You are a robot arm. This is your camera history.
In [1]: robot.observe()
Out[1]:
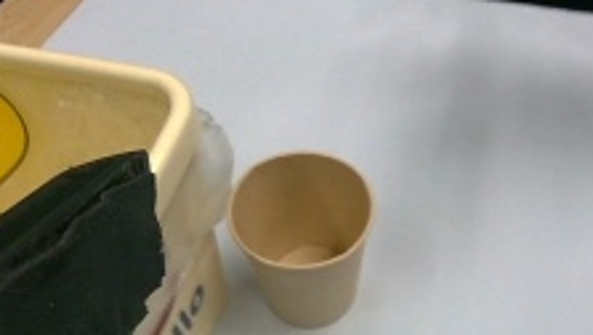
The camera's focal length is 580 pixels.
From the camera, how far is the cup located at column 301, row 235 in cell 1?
Around 14 inches
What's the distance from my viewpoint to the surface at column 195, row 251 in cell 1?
Around 11 inches
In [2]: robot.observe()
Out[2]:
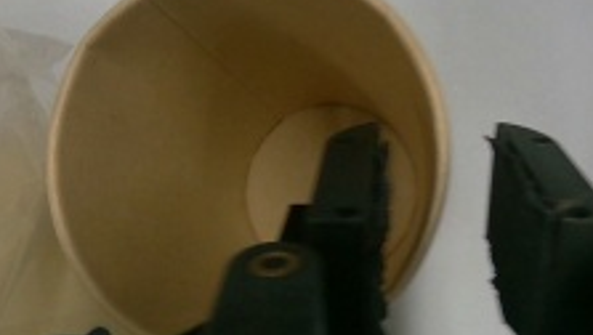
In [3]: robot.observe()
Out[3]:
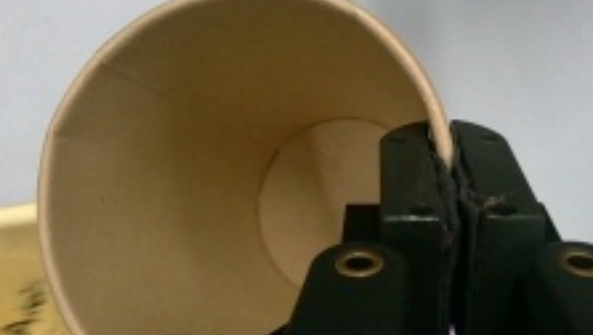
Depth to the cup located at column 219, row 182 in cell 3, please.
Around 7 inches
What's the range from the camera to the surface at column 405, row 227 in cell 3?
Around 3 inches
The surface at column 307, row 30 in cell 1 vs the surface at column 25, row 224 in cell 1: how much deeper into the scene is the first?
Around 18 inches
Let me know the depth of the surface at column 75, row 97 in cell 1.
Around 11 inches
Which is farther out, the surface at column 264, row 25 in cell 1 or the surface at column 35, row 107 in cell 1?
The surface at column 264, row 25 in cell 1
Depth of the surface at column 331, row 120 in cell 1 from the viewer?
Around 18 inches
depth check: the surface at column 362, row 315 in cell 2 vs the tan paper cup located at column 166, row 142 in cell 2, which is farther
The tan paper cup located at column 166, row 142 in cell 2
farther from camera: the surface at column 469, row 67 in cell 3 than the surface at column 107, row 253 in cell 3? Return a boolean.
True
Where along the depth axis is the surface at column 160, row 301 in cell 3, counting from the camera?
Around 6 inches
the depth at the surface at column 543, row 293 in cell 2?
Around 3 inches
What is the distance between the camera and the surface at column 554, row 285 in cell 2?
Around 3 inches
